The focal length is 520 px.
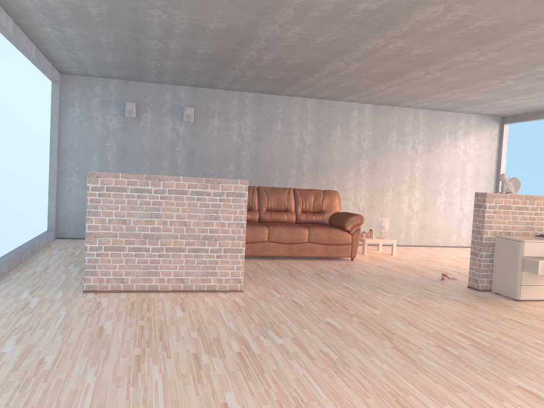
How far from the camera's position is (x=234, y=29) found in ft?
16.1

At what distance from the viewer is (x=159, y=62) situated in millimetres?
6563

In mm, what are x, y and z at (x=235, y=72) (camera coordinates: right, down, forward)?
(-480, -1752, 6902)

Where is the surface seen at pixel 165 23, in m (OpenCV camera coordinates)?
(-0.99, -1.68, 4.84)

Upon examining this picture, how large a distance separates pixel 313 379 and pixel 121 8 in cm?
347

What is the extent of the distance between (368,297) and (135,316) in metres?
2.22

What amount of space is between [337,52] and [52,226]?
4978mm

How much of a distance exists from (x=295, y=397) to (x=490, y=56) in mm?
4315

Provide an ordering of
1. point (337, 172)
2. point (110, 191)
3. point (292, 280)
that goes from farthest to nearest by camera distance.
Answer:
1. point (337, 172)
2. point (292, 280)
3. point (110, 191)

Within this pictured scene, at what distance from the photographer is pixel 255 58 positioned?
19.8 ft

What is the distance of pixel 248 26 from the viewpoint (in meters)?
4.78

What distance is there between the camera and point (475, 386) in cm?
281

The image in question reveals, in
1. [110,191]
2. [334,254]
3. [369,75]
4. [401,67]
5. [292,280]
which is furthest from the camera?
[334,254]

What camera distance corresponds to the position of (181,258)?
4712 mm

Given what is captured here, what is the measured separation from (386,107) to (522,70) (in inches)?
130

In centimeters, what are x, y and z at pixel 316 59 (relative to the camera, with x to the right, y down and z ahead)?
(51, -165, 588)

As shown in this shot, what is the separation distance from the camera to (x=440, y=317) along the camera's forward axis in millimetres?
4281

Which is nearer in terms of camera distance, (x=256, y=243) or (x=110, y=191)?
(x=110, y=191)

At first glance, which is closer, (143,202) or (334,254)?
(143,202)

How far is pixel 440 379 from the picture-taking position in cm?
289

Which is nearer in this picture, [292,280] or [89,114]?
[292,280]

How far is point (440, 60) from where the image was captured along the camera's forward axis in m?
5.61

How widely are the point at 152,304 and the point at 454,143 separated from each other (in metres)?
6.97
